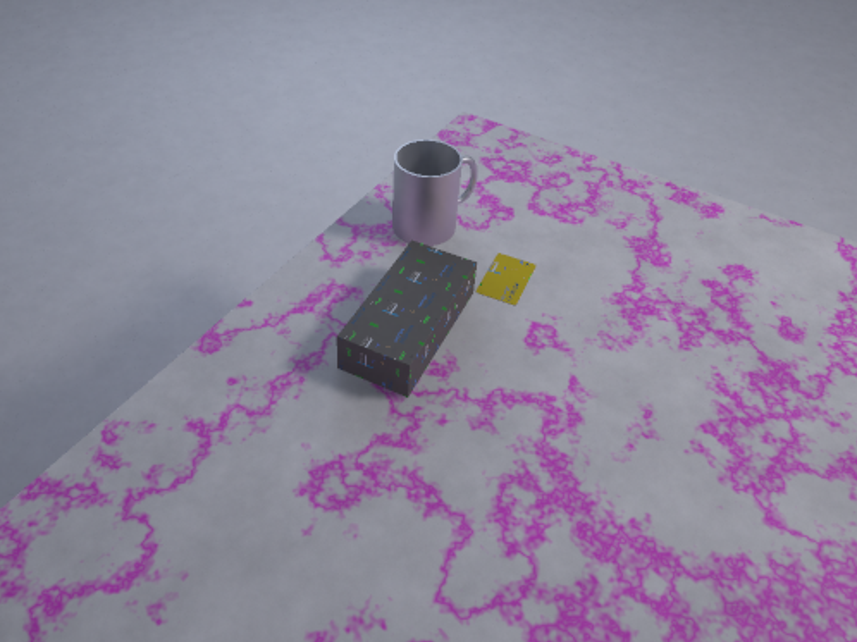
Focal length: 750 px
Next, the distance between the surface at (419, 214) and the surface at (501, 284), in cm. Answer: ~14.1cm
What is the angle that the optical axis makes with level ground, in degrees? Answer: ~46 deg
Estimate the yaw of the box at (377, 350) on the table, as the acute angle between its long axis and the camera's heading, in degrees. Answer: ~22 deg
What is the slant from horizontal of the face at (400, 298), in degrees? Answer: ~0 deg
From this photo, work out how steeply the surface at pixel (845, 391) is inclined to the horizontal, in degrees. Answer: ~0 deg
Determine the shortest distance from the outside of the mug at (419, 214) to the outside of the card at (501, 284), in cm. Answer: ~6.8cm
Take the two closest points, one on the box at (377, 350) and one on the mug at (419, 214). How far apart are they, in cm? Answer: ~5.4cm
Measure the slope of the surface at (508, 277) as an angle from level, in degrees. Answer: ~0 deg
